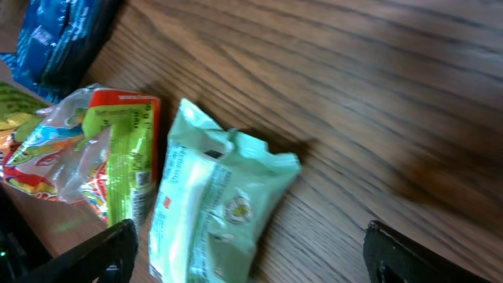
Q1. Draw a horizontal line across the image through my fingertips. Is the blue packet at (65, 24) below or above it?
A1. In the image, the blue packet at (65, 24) is above the fingertips.

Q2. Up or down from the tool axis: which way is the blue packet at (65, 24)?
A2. It's up.

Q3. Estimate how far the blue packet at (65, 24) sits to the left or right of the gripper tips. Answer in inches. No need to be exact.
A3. Estimate: 5in left.

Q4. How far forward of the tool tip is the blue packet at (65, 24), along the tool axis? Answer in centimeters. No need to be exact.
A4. Estimated 11cm.

